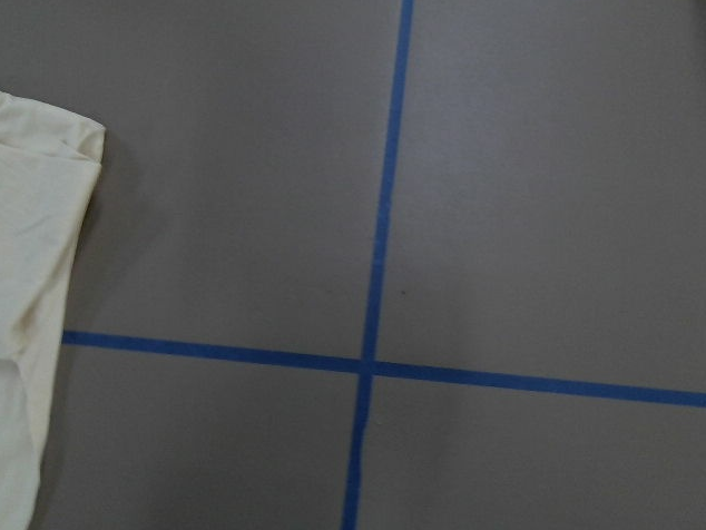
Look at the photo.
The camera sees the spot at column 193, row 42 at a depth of 43.2 centimeters.
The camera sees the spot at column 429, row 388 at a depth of 36.3 centimeters.
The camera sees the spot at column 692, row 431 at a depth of 35.6 centimeters.
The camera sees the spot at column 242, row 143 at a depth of 41.0 centimeters.
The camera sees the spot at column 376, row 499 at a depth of 34.5 centimeters.
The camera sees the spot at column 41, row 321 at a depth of 37.0 centimeters.
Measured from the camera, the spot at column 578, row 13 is 43.8 centimeters away.
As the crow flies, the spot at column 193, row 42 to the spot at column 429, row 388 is 33.9 centimeters.
